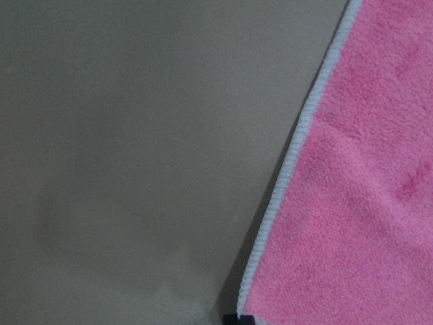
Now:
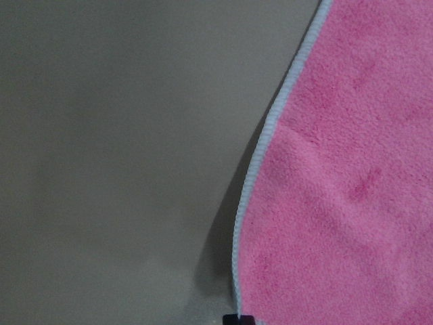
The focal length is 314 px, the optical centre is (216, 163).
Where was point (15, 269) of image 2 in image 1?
[34, 287]
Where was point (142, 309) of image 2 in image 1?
out of view
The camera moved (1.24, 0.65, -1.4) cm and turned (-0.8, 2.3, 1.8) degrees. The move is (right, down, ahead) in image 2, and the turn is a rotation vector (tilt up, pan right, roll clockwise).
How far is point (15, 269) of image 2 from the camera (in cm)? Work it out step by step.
Match in image 1: (34, 287)
Lens distortion: small
With the camera's turn undone = (34, 287) rotated by (0.8, -2.3, -1.8) degrees = (22, 291)
Shift in y = 291 - 269 = 22 px
Pixels from centre = 291 - 163 = 128 px
Depth = (focal length · move down - pixels from centre · move ahead) / shift = (314 · 0.65 - 128 · (-1.4)) / 22 = (204.1 - (-179.2)) / 22 = 383.3 / 22 = 17.4 cm
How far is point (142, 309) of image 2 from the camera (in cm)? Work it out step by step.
Match in image 1: out of view, so can't triangulate
Estimated depth ≈ 18.0 cm
